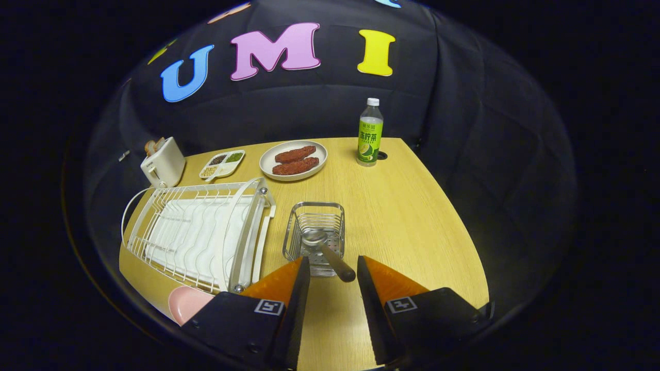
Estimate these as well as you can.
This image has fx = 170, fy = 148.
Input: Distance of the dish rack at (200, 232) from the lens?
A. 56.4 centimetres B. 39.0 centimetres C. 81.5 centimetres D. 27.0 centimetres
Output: D
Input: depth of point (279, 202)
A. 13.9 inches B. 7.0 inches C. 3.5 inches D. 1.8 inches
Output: A
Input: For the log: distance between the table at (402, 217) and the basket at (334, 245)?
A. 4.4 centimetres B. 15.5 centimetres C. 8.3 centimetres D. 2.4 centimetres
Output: B
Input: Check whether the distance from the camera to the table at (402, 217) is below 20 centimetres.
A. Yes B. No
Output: B
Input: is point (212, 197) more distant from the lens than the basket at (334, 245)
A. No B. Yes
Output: B
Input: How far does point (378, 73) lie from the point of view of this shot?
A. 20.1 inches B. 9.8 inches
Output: A
